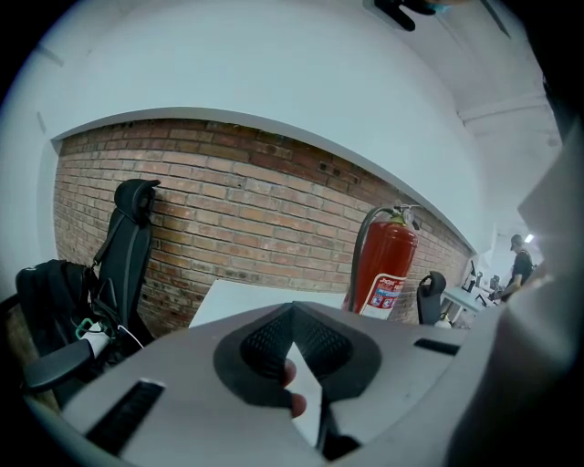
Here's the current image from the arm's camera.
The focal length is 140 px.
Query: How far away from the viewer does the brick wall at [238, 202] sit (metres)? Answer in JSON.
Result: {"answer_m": 0.563}
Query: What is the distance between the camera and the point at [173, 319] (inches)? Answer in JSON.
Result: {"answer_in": 23.1}
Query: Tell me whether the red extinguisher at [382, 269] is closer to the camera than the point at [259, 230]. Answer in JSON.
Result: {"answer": true}
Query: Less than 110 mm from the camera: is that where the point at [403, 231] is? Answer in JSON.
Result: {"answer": false}
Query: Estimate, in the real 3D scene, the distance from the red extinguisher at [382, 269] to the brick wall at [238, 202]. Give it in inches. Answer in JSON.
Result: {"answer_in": 22.2}
